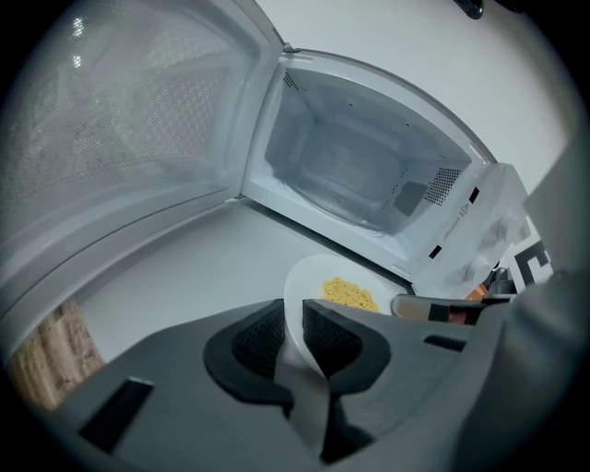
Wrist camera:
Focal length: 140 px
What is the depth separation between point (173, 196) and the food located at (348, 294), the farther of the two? 0.031 m
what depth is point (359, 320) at 0.064 m
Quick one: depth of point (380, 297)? 0.143 m
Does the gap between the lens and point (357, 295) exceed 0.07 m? yes
